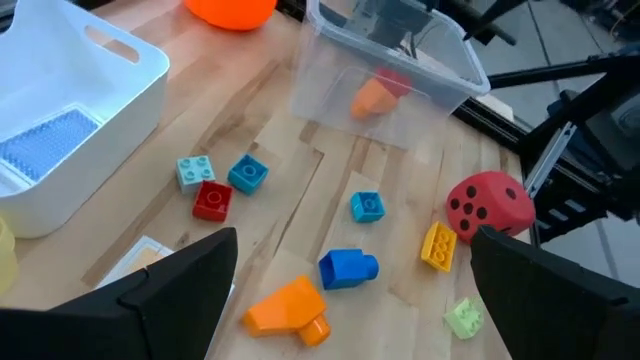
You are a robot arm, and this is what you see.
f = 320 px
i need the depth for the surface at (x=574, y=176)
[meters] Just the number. 0.682
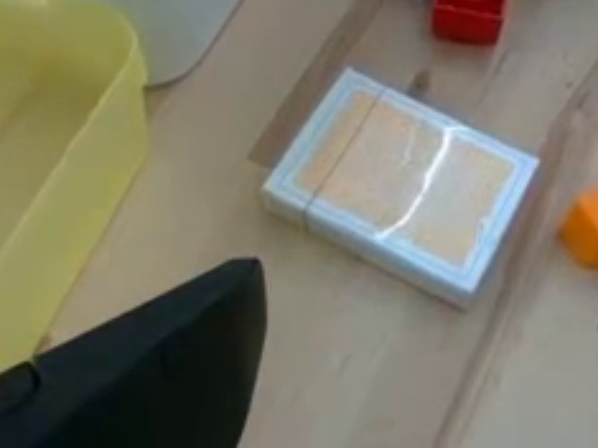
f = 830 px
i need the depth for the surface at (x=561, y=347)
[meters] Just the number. 0.312
